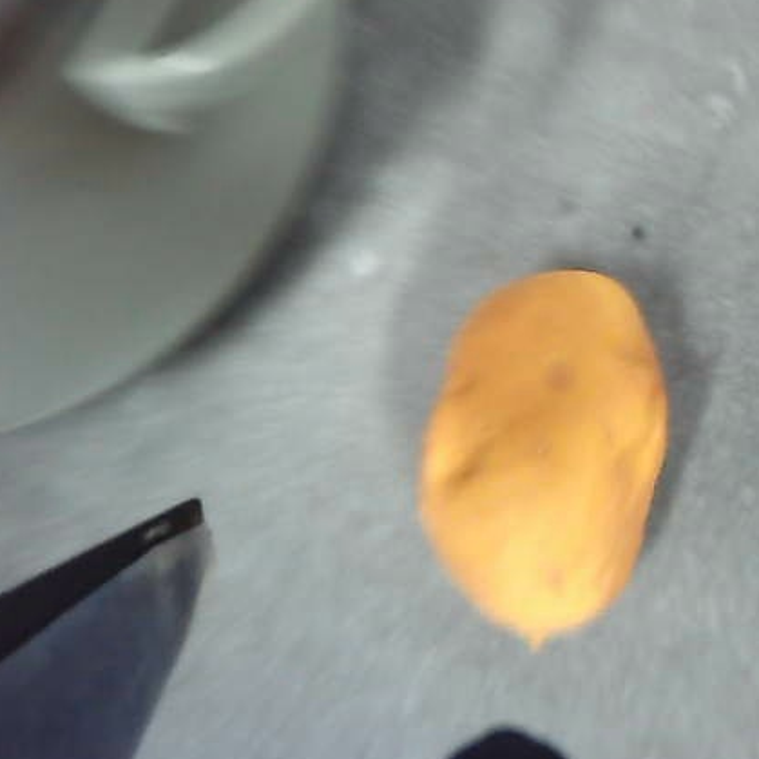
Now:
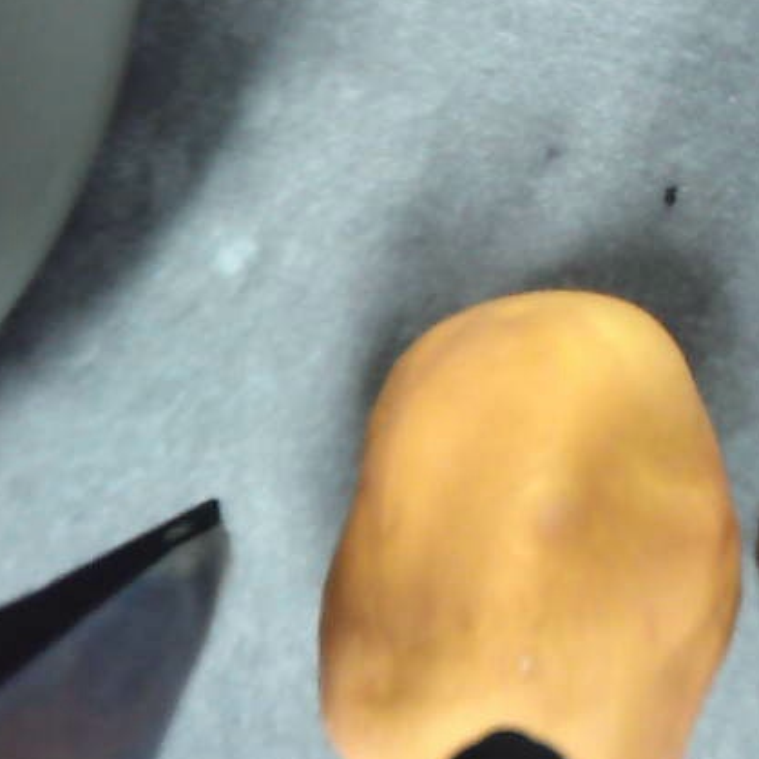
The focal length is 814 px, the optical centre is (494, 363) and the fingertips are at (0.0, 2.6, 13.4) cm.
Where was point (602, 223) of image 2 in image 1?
[595, 248]
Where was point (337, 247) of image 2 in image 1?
[429, 260]
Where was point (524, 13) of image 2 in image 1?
[549, 125]
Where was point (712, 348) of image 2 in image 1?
[663, 325]
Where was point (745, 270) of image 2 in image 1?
[684, 279]
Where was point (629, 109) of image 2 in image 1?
[613, 181]
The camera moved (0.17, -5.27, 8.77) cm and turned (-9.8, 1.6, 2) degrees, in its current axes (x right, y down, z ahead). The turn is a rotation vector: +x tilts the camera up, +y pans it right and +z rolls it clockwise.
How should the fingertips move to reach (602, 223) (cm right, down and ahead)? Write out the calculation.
In image 1: (595, 248)
Lens distortion: small
Corrected for the turn = (595, 248) rotated by (9.8, -1.6, -2) degrees = (569, 98)
Parallax in y = 98 − 223 = -125 px
Pixels from centre = 98 − 363 = -265 px
Depth = (focal length × move down − pixels from centre × move ahead) ÷ parallax = (814 × (-5.27) − (-265) × 8.77) ÷ (-125) = (-4289.78 − (-2324.05)) ÷ (-125) = -1965.73 ÷ (-125) = 15.7 cm
Right of the camera = (x − centre x) × depth ÷ focal length = (602 − 494) × 15.7 ÷ 814 = 2.1 cm
Down from the camera = (y − centre y) × depth ÷ focal length = (223 − 363) × 15.7 ÷ 814 = -2.7 cm
From the fingertips = (right, down, depth) − fingertips = (2.1, -2.7, 15.7) − (0.0, 2.6, 13.4) = (2.1, -5.3, 2.3) cm
Between the fingers? no
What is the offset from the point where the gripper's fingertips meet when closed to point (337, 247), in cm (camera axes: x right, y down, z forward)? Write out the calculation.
In image 1: (429, 260)
Lens distortion: small
Corrected for the turn = (429, 260) rotated by (9.8, -1.6, -2) degrees = (397, 116)
Parallax in y = 116 − 247 = -131 px
Pixels from centre = 116 − 363 = -247 px
Depth = (focal length × move down − pixels from centre × move ahead) ÷ parallax = (814 × (-5.27) − (-247) × 8.77) ÷ (-131) = (-4289.78 − (-2166.19)) ÷ (-131) = -2123.59 ÷ (-131) = 16.2 cm
Right of the camera = (x − centre x) × depth ÷ focal length = (337 − 494) × 16.2 ÷ 814 = -3.1 cm
Down from the camera = (y − centre y) × depth ÷ focal length = (247 − 363) × 16.2 ÷ 814 = -2.3 cm
From the fingertips = (right, down, depth) − fingertips = (-3.1, -2.3, 16.2) − (0.0, 2.6, 13.4) = (-3.1, -4.9, 2.8) cm
Between the fingers? no
